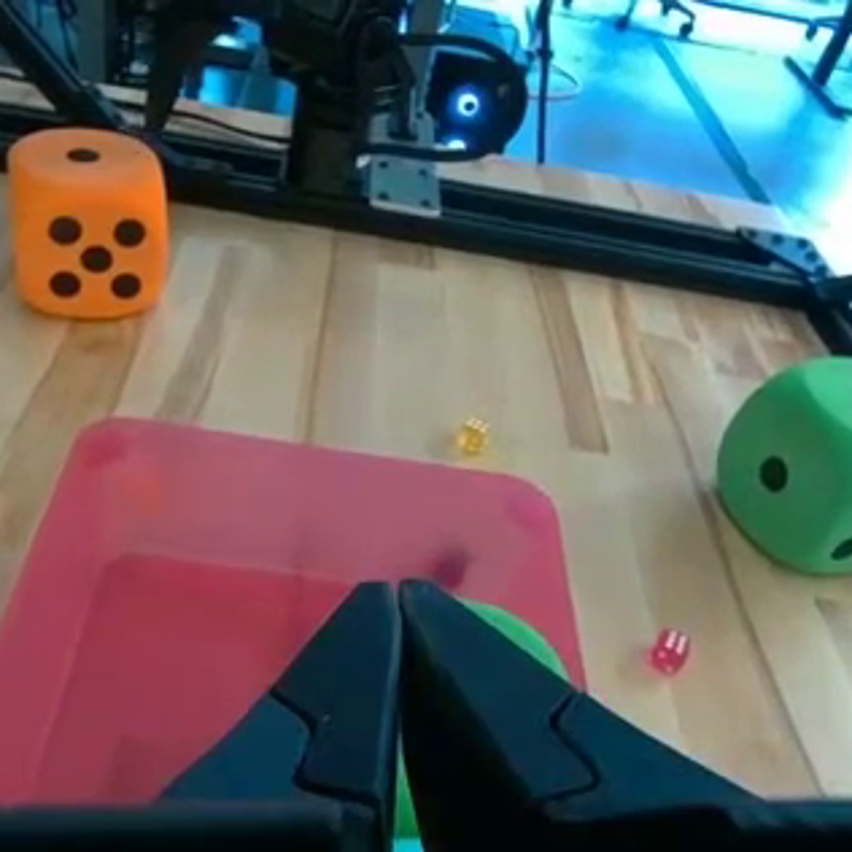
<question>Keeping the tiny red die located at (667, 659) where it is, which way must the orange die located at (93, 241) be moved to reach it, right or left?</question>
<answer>Right</answer>
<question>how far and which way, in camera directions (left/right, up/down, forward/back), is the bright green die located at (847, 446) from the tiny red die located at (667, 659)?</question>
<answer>0.088 metres to the right, 0.091 metres up, 0.016 metres forward</answer>
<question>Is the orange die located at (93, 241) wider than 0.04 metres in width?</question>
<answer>Yes</answer>
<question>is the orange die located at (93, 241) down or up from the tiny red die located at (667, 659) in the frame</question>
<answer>Up</answer>
